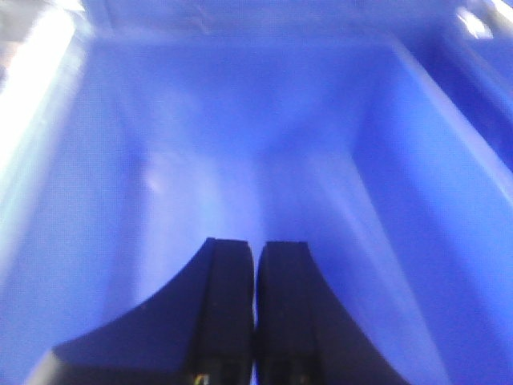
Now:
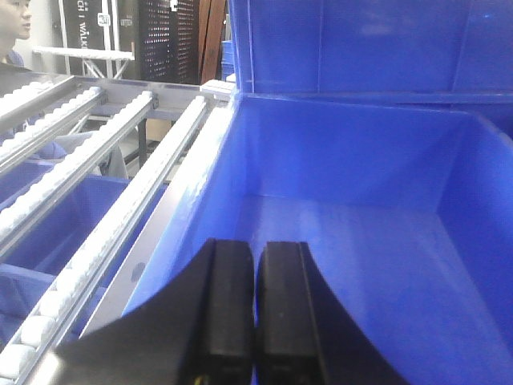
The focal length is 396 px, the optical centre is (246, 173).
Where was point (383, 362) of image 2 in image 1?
on the gripper
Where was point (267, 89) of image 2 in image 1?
[129, 25]
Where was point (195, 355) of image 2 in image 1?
on the gripper
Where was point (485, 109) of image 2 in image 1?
[400, 32]
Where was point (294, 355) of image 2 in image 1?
on the gripper
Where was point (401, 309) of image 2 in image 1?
hidden
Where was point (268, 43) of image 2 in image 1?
out of view
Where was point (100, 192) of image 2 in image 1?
out of view
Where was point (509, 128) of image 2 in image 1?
[426, 54]
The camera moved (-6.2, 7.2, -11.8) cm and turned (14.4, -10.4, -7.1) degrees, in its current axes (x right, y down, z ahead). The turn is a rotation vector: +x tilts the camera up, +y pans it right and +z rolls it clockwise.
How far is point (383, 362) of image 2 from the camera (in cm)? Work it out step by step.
Same point in image 1: it moves with the camera, so can't triangulate
Depth ~ 7.1 cm
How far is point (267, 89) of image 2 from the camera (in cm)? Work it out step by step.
Same point in image 1: (129, 25)
Lens distortion: small
Corrected for the turn = (129, 25) rotated by (-14.4, 10.4, 7.1) degrees = (220, 126)
Parallax in x = 220 - 267 = -47 px
Pixels from centre = 220 - 246 = -26 px
Depth = (focal length * move right - pixels from centre * move ahead) / parallax = (396 * (-6.2) - (-26) * (-11.8)) / (-47) = (-2455.2 - 306.8) / (-47) = -2762 / (-47) = 58.8 cm
